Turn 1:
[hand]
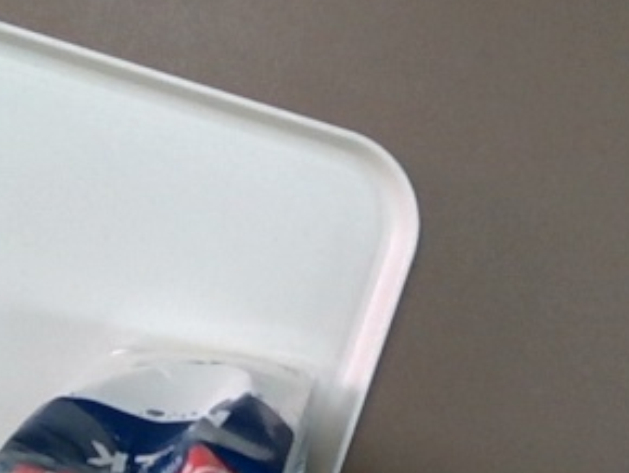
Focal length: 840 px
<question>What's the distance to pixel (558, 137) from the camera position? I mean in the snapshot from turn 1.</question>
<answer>Approximately 324 millimeters</answer>
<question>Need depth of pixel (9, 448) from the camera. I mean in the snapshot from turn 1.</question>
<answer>Approximately 154 millimeters</answer>
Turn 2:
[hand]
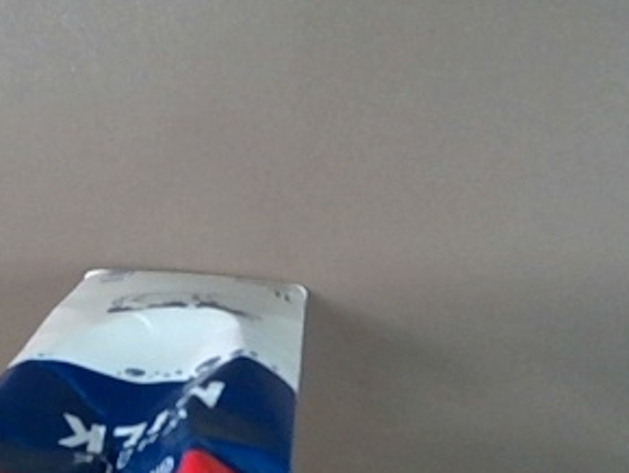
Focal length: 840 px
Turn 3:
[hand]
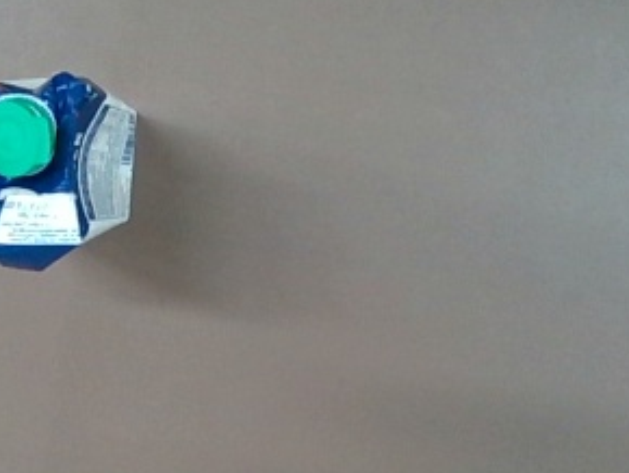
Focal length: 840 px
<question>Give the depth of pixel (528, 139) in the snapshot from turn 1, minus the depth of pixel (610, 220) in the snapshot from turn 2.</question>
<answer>43 millimeters</answer>
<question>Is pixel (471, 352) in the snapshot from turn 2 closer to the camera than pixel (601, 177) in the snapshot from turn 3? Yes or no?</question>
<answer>Yes</answer>
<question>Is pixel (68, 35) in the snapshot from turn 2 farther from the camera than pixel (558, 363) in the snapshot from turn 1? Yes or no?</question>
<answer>No</answer>
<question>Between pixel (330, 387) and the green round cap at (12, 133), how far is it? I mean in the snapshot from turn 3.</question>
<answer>Approximately 300 millimeters</answer>
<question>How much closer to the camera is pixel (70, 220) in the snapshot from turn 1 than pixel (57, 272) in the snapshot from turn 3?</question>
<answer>229 millimeters</answer>
